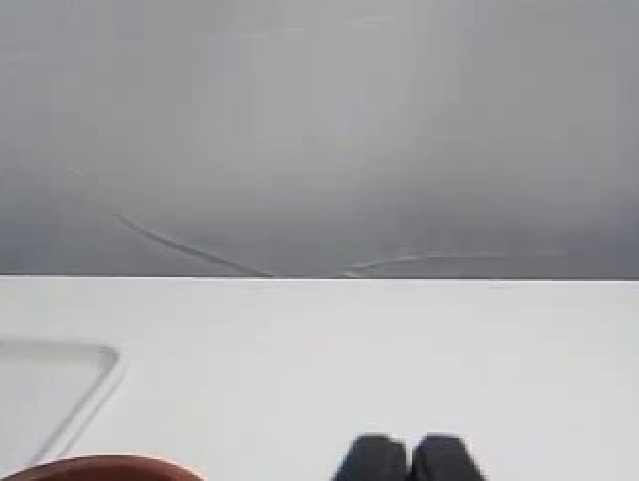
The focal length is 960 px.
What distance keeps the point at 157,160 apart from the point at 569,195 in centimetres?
34.1

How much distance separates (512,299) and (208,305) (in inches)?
8.74

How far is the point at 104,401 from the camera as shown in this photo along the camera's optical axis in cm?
57.7

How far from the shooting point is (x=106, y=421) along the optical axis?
0.556m

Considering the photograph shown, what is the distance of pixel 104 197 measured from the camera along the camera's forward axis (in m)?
0.834

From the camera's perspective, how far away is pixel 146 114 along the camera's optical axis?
2.651 feet

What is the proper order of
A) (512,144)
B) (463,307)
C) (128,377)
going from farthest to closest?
(512,144)
(463,307)
(128,377)

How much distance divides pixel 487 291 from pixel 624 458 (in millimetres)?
228

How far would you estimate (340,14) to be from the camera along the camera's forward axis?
763 millimetres

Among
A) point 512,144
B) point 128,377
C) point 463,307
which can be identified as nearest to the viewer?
point 128,377

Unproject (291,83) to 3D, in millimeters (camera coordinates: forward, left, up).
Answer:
(787, 22, 126)

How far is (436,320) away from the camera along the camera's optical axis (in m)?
0.670

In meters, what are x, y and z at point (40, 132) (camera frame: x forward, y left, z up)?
(0.820, 0.227, 0.087)

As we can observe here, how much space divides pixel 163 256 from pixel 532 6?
37.0 centimetres

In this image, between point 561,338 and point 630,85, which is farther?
point 630,85

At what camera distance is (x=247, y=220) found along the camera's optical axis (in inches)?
32.68

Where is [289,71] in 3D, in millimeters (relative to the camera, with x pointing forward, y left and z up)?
(784, 24, 134)

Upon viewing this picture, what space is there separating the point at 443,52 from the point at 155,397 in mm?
358

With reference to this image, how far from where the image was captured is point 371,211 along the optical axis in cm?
81.4

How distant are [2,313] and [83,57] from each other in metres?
0.222

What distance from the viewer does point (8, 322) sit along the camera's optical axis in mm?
681

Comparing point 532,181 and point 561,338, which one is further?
point 532,181

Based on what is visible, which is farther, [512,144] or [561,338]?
[512,144]
